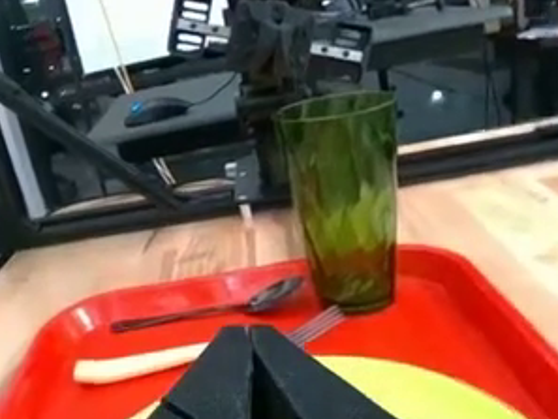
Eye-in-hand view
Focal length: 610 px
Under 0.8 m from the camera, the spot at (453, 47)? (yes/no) No
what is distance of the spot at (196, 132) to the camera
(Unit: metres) 1.091 m
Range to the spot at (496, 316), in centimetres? 42.7 cm
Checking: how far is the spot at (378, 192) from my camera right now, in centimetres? 45.8 cm
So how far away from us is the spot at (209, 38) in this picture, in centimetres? 57.0 cm
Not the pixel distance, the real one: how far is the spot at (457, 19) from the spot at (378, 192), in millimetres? 834 mm
